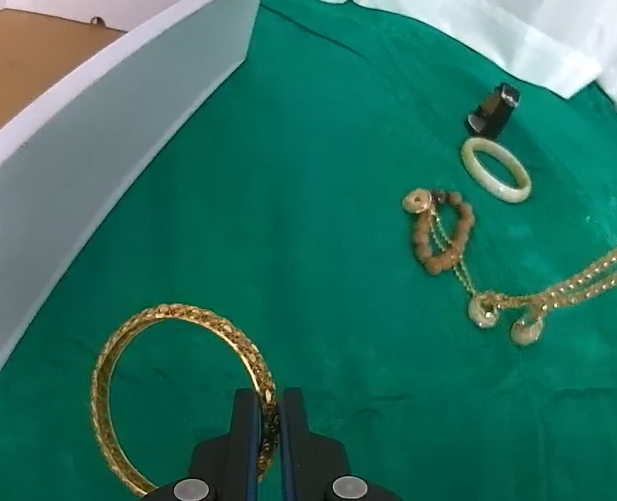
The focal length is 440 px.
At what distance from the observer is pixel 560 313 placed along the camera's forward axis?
0.311 metres

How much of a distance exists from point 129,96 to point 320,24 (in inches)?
14.28

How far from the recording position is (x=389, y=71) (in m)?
0.468

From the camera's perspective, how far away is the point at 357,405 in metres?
0.216

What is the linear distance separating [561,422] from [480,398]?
0.247 ft

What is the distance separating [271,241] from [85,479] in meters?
0.170

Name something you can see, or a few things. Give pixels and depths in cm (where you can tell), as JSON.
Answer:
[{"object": "beaded bracelet", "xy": [439, 239]}, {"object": "pale jade bangle", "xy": [495, 170]}, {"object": "green cloth", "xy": [304, 173], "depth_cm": 31.4}, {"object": "gold bangle", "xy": [124, 367]}]

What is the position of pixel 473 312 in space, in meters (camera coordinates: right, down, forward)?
(0.111, 0.039, 0.278)

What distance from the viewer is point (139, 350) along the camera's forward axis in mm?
199

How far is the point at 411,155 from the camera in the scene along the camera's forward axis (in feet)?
1.218

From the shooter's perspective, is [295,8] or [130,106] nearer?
[130,106]

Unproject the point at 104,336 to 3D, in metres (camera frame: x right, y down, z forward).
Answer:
(-0.100, 0.041, 0.198)

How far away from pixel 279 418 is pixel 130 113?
18.3 centimetres

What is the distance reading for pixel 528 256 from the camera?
33.9cm

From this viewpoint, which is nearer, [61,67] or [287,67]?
[61,67]

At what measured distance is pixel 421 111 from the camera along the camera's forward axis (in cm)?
42.7

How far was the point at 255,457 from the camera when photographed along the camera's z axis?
8.8 cm

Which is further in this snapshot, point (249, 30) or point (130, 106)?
point (249, 30)
